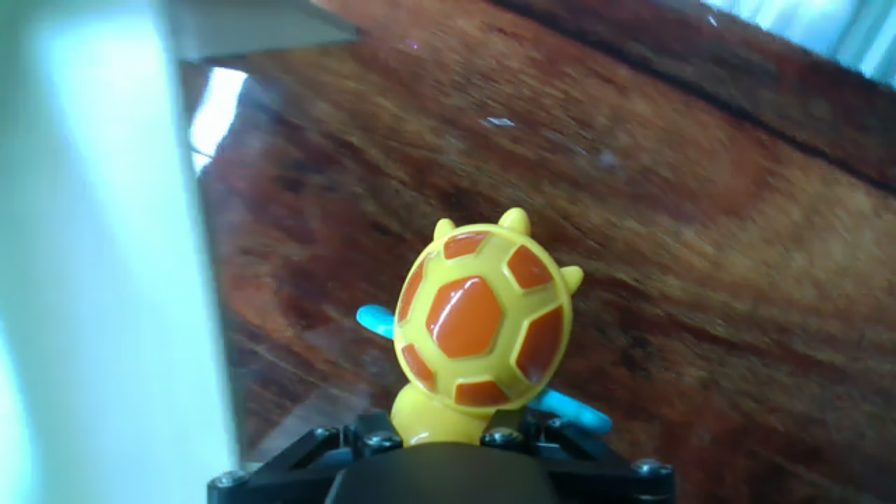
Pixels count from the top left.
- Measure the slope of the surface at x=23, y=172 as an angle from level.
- 1 degree
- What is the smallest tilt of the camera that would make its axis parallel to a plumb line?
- 16 degrees
